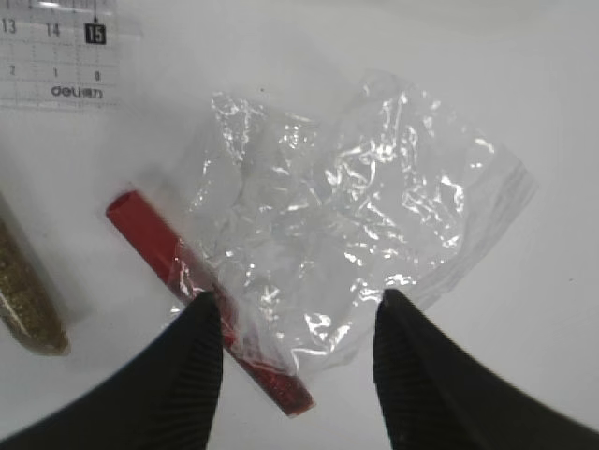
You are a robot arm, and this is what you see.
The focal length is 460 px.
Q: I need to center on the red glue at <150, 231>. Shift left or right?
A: left
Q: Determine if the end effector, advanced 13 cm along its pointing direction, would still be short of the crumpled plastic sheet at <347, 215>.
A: no
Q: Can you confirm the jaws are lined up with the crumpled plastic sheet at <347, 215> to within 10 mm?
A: no
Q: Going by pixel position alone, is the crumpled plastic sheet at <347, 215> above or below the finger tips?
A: above
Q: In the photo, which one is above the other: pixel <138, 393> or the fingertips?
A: the fingertips
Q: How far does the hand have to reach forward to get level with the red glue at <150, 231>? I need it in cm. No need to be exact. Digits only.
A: 4
